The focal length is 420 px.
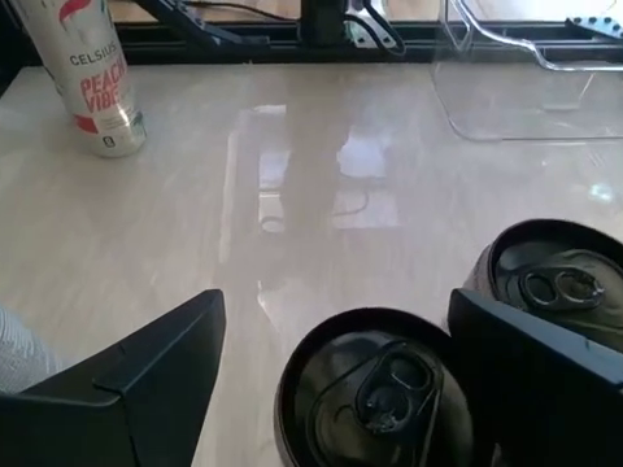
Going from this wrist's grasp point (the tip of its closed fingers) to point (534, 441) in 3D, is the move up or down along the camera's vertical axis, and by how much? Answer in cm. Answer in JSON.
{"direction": "down", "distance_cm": 1.8}

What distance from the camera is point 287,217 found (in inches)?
13.86

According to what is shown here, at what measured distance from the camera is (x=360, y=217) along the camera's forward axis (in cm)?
35.5

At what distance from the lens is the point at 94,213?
347 mm

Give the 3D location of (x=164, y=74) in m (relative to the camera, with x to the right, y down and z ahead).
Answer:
(-0.173, -0.186, 0.486)

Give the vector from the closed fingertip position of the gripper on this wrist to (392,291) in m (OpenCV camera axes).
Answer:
(0.051, 0.024, 0.200)

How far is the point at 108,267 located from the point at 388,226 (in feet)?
0.732

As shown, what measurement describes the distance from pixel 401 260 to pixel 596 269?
0.633ft

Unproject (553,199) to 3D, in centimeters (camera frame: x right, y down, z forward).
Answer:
(21.5, -3.1, 37.6)

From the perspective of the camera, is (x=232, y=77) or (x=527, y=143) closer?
(x=527, y=143)

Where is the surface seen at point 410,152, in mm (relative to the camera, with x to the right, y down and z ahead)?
(96, -79, 409)

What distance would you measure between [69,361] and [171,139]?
0.748 ft

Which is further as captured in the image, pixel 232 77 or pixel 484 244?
pixel 232 77

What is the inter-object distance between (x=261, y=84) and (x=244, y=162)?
0.132 metres

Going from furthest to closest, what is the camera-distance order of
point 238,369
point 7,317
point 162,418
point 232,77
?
point 232,77, point 238,369, point 7,317, point 162,418

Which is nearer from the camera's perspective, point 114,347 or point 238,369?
point 114,347

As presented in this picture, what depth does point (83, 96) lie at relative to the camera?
328 millimetres

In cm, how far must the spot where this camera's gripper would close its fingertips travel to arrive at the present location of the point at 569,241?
8.7

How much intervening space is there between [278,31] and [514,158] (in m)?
0.314

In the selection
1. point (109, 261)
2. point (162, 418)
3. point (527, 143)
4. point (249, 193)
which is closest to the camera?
point (162, 418)

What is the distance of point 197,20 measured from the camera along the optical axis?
48.1cm

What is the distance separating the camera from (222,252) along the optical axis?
0.326 meters

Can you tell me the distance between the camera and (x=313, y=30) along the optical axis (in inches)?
19.12

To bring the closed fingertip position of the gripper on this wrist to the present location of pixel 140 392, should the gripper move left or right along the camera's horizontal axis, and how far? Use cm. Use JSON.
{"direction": "left", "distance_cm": 3.4}

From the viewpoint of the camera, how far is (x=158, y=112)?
43.8 cm

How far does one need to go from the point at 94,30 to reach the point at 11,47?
249mm

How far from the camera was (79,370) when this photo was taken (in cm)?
6.3
